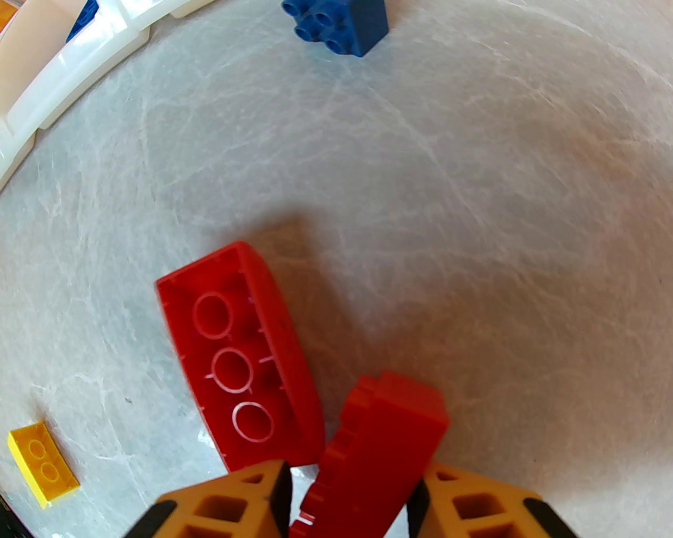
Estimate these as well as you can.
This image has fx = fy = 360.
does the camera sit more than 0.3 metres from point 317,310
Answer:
No
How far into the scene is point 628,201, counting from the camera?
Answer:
0.094 metres
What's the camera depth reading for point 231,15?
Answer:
0.129 metres
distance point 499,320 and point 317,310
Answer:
0.059 metres
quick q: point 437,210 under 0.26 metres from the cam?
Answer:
Yes
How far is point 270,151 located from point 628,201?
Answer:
0.137 metres
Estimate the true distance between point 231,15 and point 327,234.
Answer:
0.132 metres
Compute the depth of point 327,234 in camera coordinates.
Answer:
0.114 metres
